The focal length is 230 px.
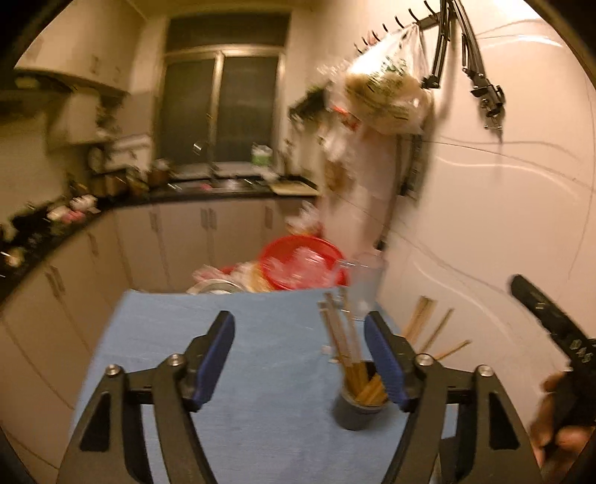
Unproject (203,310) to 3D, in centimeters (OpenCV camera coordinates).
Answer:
(-22.4, 13.1, 50.2)

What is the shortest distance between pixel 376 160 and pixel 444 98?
0.971 ft

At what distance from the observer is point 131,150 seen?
4.739ft

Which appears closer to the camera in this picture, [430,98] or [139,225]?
[430,98]

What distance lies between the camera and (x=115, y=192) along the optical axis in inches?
43.99

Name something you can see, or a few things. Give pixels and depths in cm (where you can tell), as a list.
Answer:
- glossy white wall [503,204]
- blue cloth [168,335]: 41.3 cm
- dark round cup [358,409]: 24.1 cm
- red basin [298,261]: 83.6 cm
- clear plastic jug [367,286]
- filled plastic bag [387,94]: 40.9 cm

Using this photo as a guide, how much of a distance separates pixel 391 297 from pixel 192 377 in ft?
2.404

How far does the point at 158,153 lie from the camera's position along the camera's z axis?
161.5cm

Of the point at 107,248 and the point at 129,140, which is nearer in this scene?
the point at 107,248

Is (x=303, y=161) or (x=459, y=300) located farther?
(x=303, y=161)

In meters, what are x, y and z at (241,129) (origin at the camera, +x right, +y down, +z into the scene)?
(-0.492, -1.093, 1.728)

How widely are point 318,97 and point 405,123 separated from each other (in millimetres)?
835

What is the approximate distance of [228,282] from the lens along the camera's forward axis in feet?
2.979

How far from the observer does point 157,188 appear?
1.491 m

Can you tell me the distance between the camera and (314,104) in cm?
116.0

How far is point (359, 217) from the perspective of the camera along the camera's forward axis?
91.5 centimetres

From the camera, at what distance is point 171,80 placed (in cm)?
132.7

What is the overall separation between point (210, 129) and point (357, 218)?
1541 millimetres
